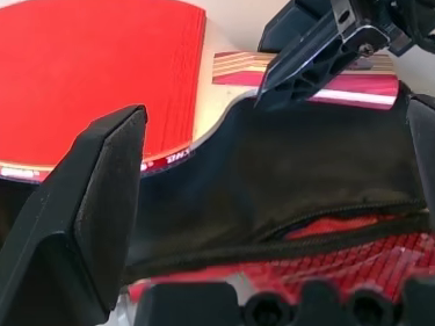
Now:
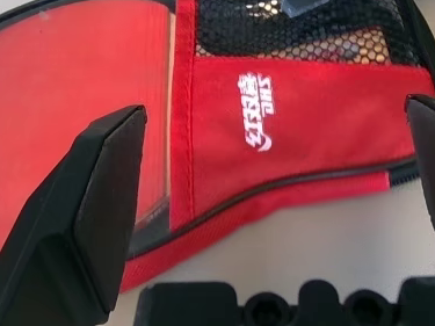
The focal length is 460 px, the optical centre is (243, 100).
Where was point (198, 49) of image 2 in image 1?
moved
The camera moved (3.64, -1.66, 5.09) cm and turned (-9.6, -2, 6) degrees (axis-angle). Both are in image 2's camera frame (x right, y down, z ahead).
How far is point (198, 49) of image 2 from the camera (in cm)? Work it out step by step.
Match in image 1: it moved, so can't triangulate
Depth ~ 22.3 cm
